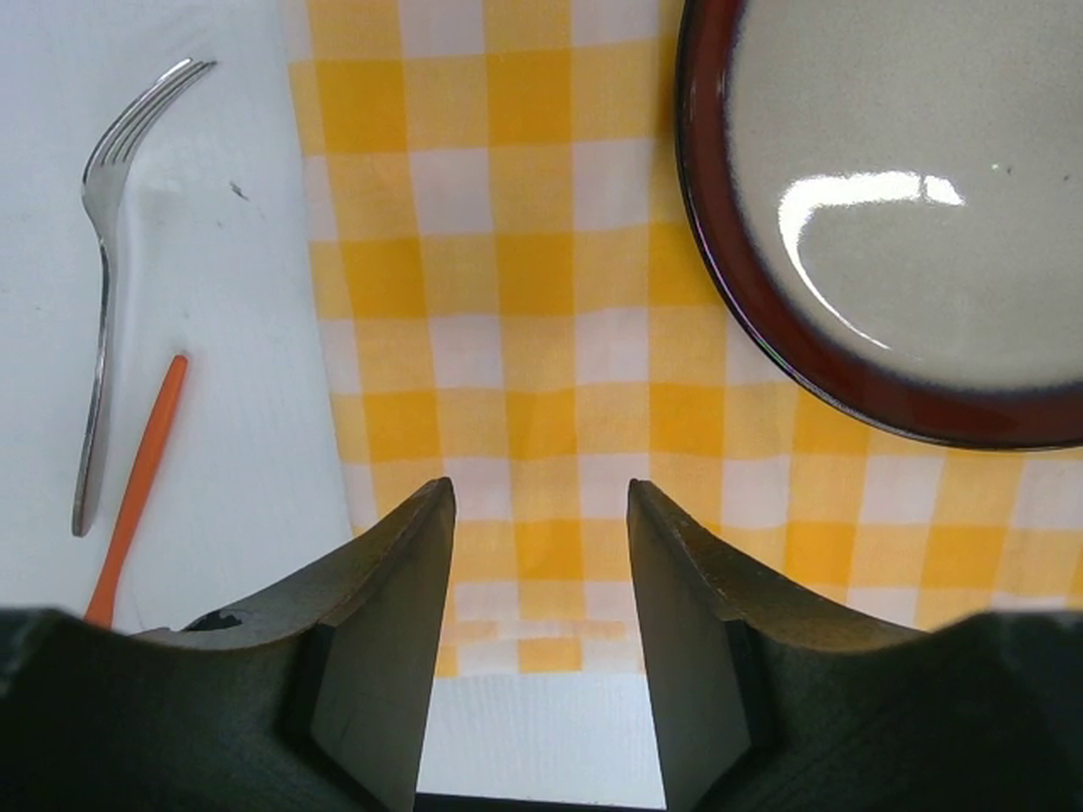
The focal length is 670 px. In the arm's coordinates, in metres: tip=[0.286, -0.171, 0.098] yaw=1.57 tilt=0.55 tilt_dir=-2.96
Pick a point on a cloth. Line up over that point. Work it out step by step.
Cloth: at (535, 345)
Going straight down, the gripper lands at: (567, 390)
Error right in the image ~ -0.010 m
Error up in the image ~ 0.016 m
Image right, in the arm's axes = (cos(yaw), sin(yaw)) = (cos(1.57), sin(1.57)) = (0.001, 1.000)
Image up, in the arm's axes = (-sin(yaw), cos(yaw)) = (-1.000, 0.001)
Move = error right * image right + error up * image up = -0.010 * (0.001, 1.000) + 0.016 * (-1.000, 0.001) = (-0.016, -0.010) m
Goal = tip + move = (0.286, -0.171) + (-0.016, -0.010) = (0.270, -0.181) m
Distance to move = sqrt((-0.016)**2 + (-0.010)**2) = 0.019 m
Lined up to begin with (within 0.02 m)? 0.019 < 0.02, so yes
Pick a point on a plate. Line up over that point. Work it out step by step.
Plate: at (882, 151)
Going straight down, the gripper lands at: (567, 390)
Error right in the image ~ 0.087 m
Error up in the image ~ 0.073 m
Image right, in the arm's axes = (cos(yaw), sin(yaw)) = (cos(1.57), sin(1.57)) = (0.001, 1.000)
Image up, in the arm's axes = (-sin(yaw), cos(yaw)) = (-1.000, 0.001)
Move = error right * image right + error up * image up = 0.087 * (0.001, 1.000) + 0.073 * (-1.000, 0.001) = (-0.073, 0.087) m
Goal = tip + move = (0.286, -0.171) + (-0.073, 0.087) = (0.213, -0.084) m
Distance to move = sqrt((-0.073)**2 + 0.087**2) = 0.114 m
Lined up to begin with (within 0.02 m)? 0.114 >= 0.02, so no
